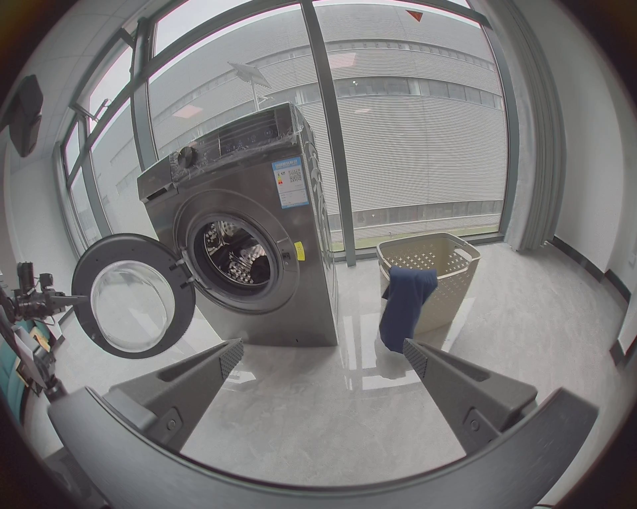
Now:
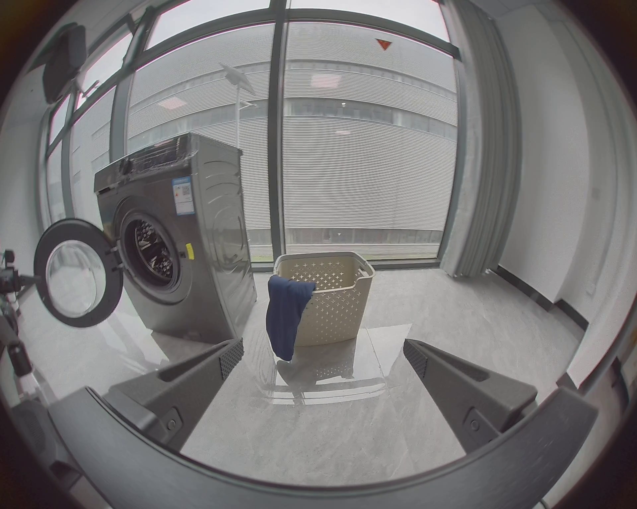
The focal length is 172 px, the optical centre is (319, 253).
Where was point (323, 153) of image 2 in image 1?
[385, 131]
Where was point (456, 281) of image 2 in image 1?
[521, 255]
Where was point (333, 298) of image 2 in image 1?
[447, 283]
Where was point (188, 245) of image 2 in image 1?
[298, 243]
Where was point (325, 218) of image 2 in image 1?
[393, 199]
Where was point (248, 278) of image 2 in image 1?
[332, 270]
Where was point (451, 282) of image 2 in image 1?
[517, 256]
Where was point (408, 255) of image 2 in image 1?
[472, 231]
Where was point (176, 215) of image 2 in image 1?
[280, 208]
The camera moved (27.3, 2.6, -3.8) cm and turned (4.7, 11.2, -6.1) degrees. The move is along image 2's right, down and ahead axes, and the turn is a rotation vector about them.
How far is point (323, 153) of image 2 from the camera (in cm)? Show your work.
Same point in image 1: (385, 131)
Lens distortion: too large to triangulate
Depth by eye ~ 108.4 cm
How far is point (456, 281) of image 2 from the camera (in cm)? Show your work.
Same point in image 1: (521, 255)
Lens distortion: too large to triangulate
Depth by eye ~ 117.7 cm
